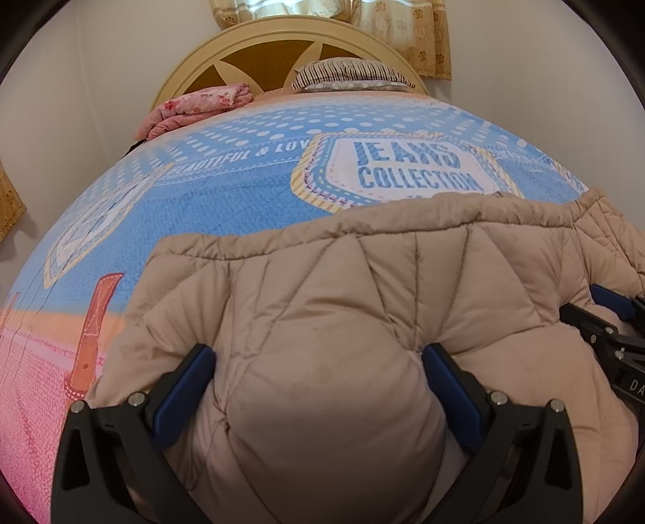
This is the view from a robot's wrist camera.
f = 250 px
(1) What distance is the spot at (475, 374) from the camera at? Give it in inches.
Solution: Maybe 3.2 in.
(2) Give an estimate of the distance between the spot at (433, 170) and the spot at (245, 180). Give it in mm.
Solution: It's about 259 mm.
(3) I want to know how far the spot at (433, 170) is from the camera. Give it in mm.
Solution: Roughly 293 mm from the viewpoint.
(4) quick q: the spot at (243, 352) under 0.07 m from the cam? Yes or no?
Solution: no
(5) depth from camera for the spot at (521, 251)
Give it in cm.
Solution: That's 9.3 cm.
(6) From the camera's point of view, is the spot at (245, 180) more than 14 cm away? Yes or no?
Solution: yes
